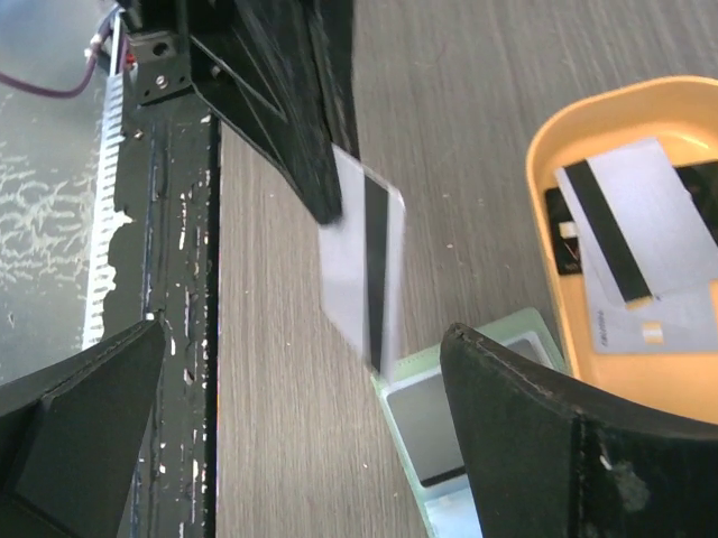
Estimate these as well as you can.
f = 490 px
In a camera frame with z pointing forward, is the z-offset from the black credit card seen at x=703, y=178 to the white credit card seen at x=360, y=241 negative or positive?
negative
If a perception system reported the black credit card seen at x=703, y=178's side relative to the gripper in the camera view without error, which side would it report, right or left?
right
Suppose the lens is sharp at the distance of the black credit card seen at x=703, y=178. Is the white credit card seen at x=360, y=241 blurry from being in front of the focus or behind the focus?
in front of the focus
